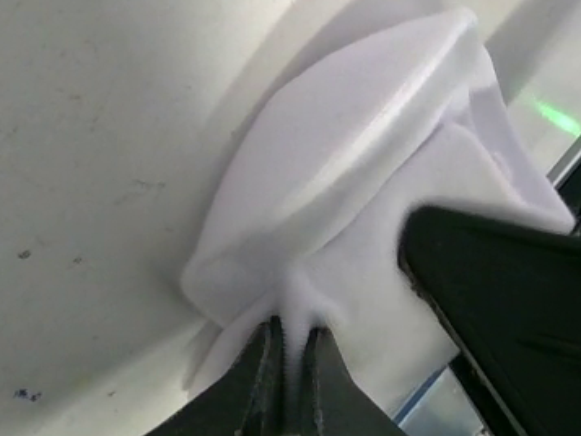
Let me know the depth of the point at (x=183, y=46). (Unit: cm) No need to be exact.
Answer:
The camera is 10 cm from the point at (x=183, y=46).
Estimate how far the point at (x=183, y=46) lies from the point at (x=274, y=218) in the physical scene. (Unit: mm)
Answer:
It comes to 40 mm.
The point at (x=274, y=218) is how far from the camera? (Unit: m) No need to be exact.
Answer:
Its depth is about 0.12 m.
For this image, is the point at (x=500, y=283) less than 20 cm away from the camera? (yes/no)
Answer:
yes
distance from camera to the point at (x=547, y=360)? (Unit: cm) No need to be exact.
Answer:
13 cm from the camera.
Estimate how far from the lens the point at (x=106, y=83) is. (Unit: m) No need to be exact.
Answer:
Its depth is about 0.09 m.
